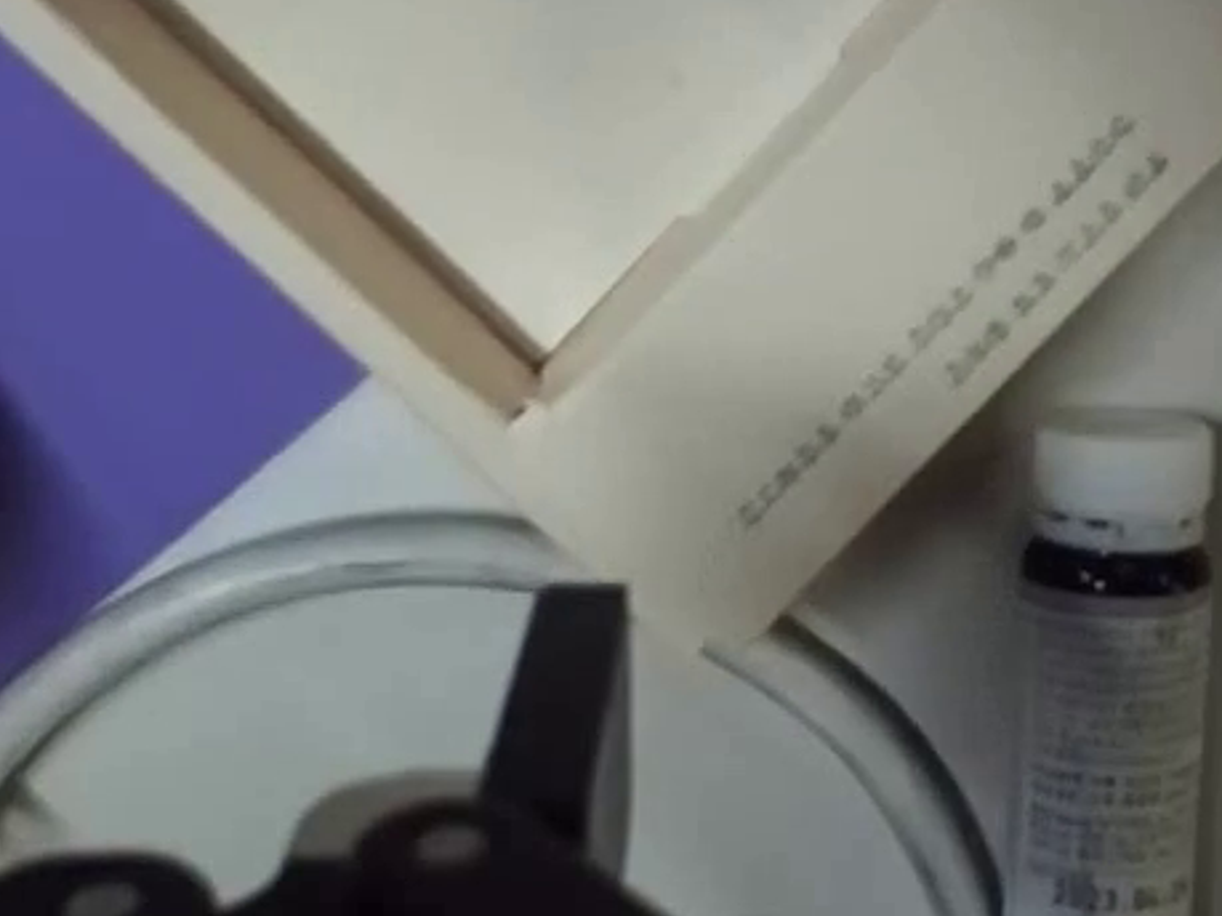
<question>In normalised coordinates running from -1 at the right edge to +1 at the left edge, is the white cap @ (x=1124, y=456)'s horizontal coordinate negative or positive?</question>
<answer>negative</answer>
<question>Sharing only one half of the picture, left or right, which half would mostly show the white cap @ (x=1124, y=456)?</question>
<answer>right</answer>
